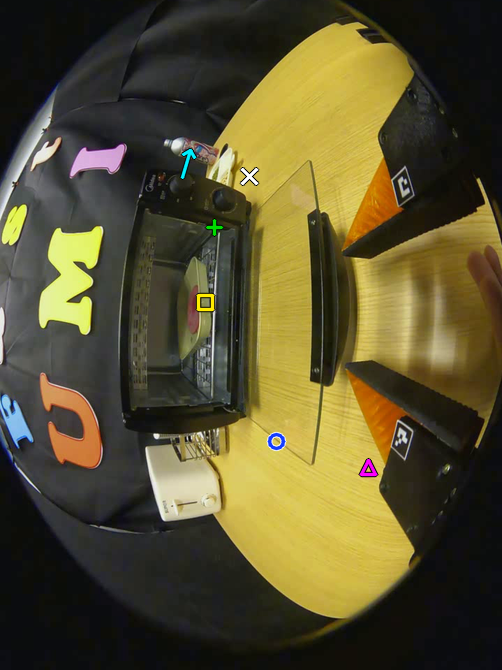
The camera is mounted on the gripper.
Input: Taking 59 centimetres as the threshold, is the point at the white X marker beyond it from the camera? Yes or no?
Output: No.
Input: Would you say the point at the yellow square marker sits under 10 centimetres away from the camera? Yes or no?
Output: No.
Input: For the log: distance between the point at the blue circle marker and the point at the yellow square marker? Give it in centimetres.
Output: Roughly 20.5 centimetres.
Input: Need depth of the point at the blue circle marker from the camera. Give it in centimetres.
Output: Roughly 24.5 centimetres.
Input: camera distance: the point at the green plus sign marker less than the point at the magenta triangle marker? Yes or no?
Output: No.
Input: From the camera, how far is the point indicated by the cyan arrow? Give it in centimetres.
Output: Roughly 40.8 centimetres.
